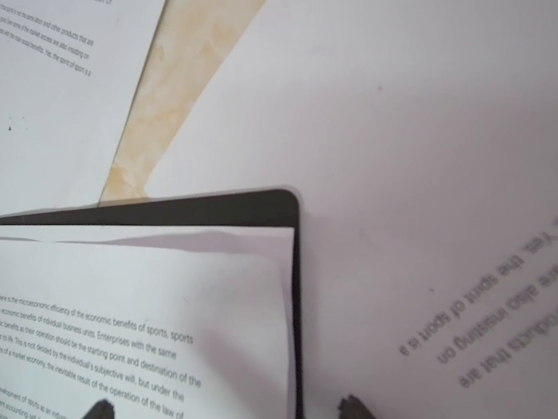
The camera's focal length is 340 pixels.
### Compared with the loose sheet at (428, 127), is the printed sheet at (118, 312) closer to the camera? Write 1 for yes and 0 for no.
0

### What depth does the camera see the point at (179, 412) at?
12 cm

### Say how far the printed sheet at (118, 312) is from the loose sheet at (428, 127).
12 cm

### What's the distance from my viewpoint to the point at (488, 41)?
10 cm

